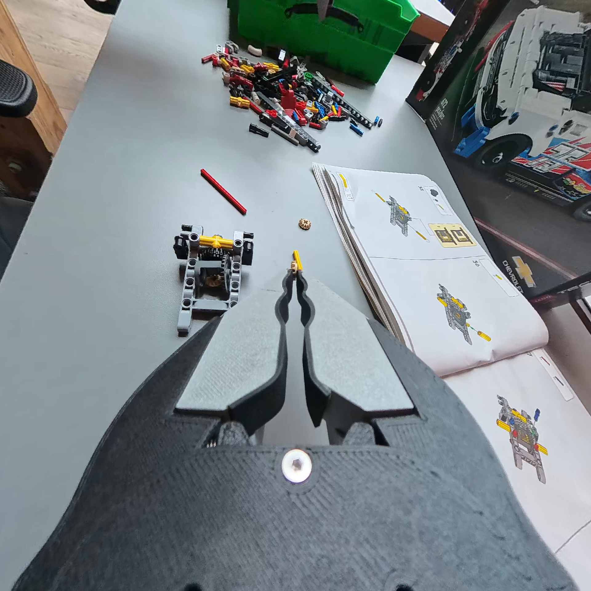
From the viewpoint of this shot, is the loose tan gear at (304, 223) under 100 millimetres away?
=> no
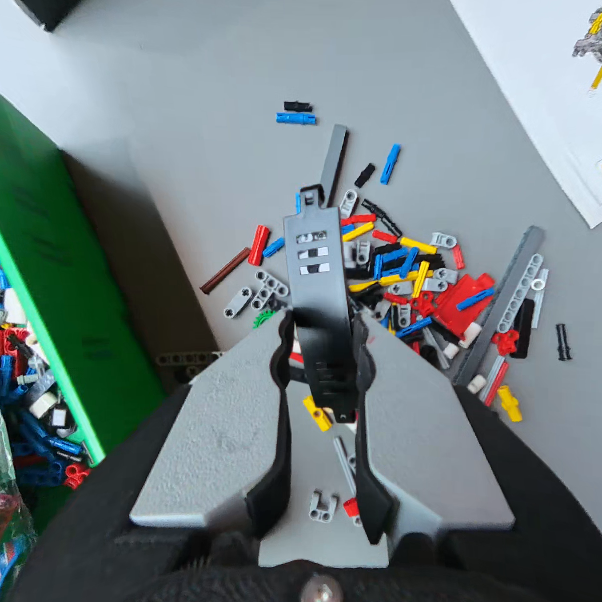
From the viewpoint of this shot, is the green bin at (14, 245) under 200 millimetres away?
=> yes
